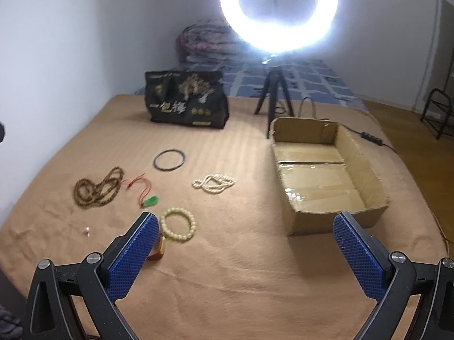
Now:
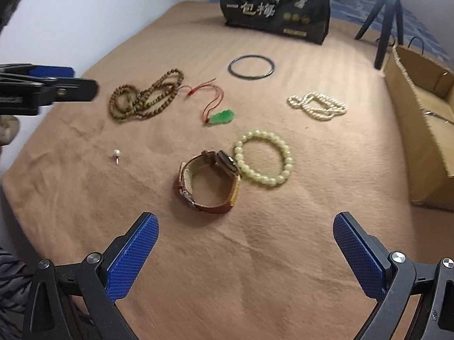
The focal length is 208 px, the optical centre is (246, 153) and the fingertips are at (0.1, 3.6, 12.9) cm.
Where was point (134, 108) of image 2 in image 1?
[94, 197]
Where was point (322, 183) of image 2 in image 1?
[216, 234]
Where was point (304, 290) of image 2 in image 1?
[214, 298]
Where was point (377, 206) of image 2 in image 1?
[258, 242]
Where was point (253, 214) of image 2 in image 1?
[176, 257]
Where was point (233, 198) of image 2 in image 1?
[161, 249]
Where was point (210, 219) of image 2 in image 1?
[151, 263]
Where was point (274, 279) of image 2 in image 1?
[194, 293]
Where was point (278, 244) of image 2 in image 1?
[193, 273]
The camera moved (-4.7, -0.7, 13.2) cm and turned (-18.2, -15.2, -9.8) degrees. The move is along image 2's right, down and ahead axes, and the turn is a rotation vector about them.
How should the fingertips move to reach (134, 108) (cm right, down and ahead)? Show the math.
In image 1: (94, 197)
Lens distortion: too large to triangulate
Depth by eye ≈ 26.0 cm
Right of the camera ≈ -15.8 cm
Down from the camera ≈ -6.4 cm
Offset = (right, down, depth) - fingertips = (-15.8, -6.4, 26.0) - (0.1, 3.6, 12.9) = (-15.9, -10.0, 13.1) cm
Between the fingers? no
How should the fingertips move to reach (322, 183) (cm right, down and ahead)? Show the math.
In image 1: (216, 234)
Lens distortion: too large to triangulate
Depth by eye ≈ 18.7 cm
Right of the camera ≈ 7.2 cm
Down from the camera ≈ 2.9 cm
Offset = (right, down, depth) - fingertips = (7.2, 2.9, 18.7) - (0.1, 3.6, 12.9) = (7.1, -0.7, 5.8) cm
Between the fingers? no
